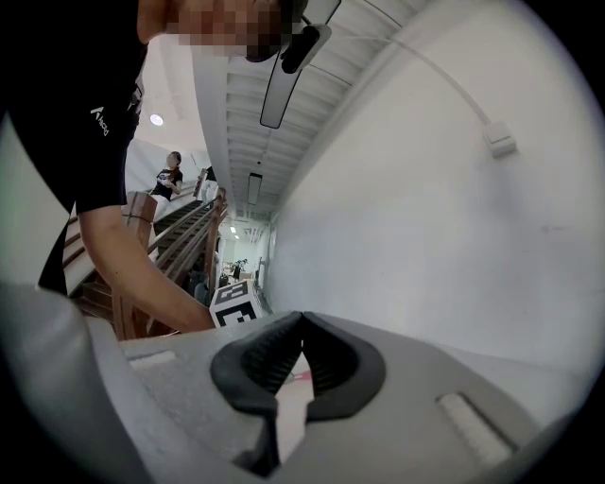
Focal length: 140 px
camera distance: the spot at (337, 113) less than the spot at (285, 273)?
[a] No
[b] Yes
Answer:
[b]
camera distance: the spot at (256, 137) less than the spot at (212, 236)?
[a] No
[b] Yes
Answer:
[b]
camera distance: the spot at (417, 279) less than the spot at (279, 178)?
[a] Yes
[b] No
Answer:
[a]
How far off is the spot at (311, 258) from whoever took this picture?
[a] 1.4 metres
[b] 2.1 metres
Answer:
[a]
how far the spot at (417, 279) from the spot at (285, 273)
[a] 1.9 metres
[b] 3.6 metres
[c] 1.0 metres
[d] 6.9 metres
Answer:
[a]
